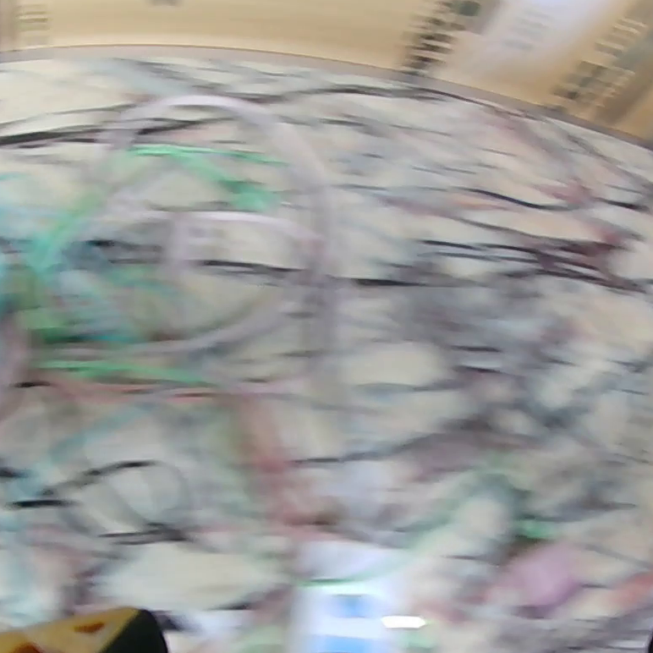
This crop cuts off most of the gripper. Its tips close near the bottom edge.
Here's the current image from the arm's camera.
[request] Side of the strip at <341, 632> with respect to the end effector: left or right?
[reply] Hmm, left.
[request] How far should I advance the hand so its fingertips are level with the strip at <341, 632>?
[reply] Around 11.5 cm forward.
[request] Teleop question: on the wrist feed, do I drive up or down to aim at the strip at <341, 632>?
[reply] Down, in the camera frame.
